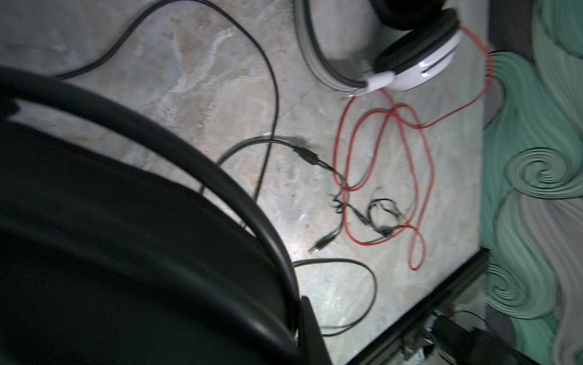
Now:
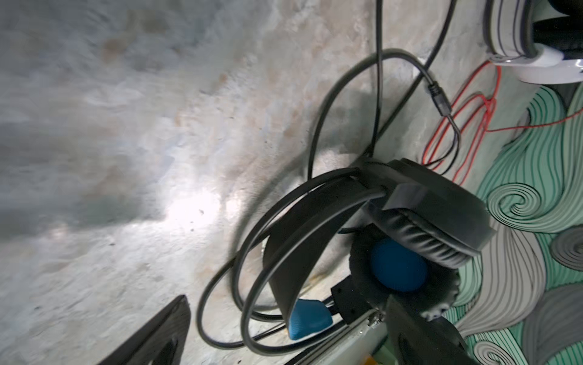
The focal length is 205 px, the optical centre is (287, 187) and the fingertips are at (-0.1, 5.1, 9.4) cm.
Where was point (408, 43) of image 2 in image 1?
[246, 133]
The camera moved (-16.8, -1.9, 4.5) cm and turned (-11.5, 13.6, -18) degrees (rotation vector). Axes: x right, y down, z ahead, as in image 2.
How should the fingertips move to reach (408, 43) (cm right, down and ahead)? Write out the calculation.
Match in image 1: (246, 133)
Lens distortion: small
Without the rotation = (246, 133) rotated by (11.5, -13.6, 18) degrees = (216, 60)
Parallax in x = 216 - 408 = -192 px
Pixels from centre = 216 - 287 = -71 px
Depth = (focal length * move right - pixels from centre * move ahead) / parallax = (205 * (-16.8) - (-71) * 4.5) / (-192) = (-3444 - (-319.5)) / (-192) = -3124.5 / (-192) = 16.3 cm
Right of the camera ≈ 9.7 cm
Down from the camera ≈ -10.8 cm
From the fingertips = (right, down, depth) - fingertips = (9.7, -10.8, 16.3) - (-0.1, 5.1, 9.4) = (9.8, -15.9, 6.9) cm
Between the fingers? no
